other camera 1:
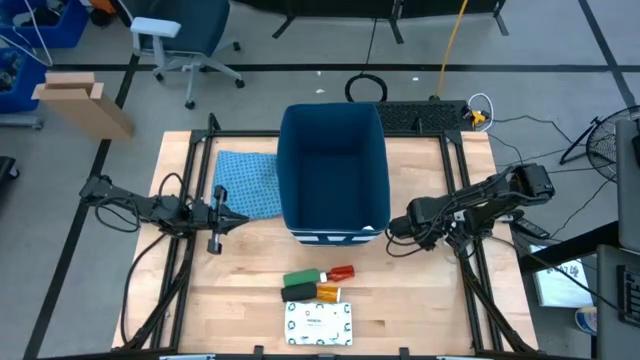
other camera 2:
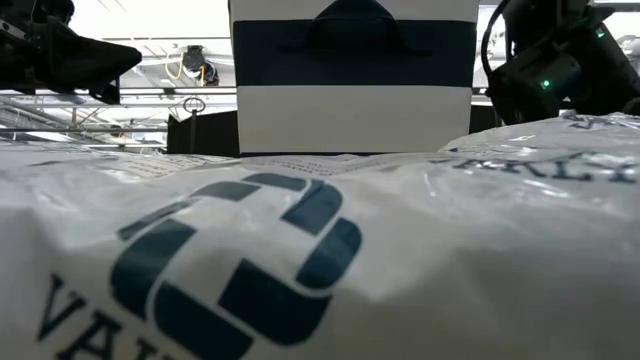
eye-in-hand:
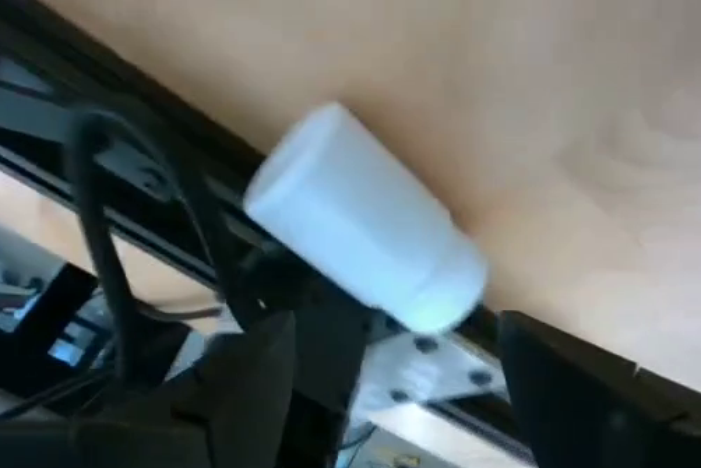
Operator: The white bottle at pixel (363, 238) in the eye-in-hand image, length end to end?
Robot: 0.077 metres
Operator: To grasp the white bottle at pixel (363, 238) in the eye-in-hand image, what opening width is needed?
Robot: 0.040 metres
